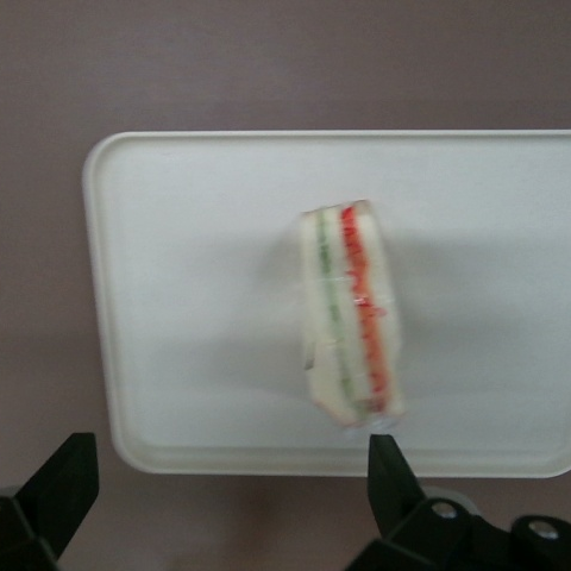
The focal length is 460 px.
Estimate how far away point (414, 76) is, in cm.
29.9
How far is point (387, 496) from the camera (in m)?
0.123
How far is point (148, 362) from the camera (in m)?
0.361
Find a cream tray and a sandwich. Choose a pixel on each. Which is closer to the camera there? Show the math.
Cream tray: pixel (198, 299), depth ≈ 34.6 cm
Sandwich: pixel (351, 314), depth ≈ 25.7 cm
Compare the depths: 25.7 < 34.6
Closer to the camera: sandwich
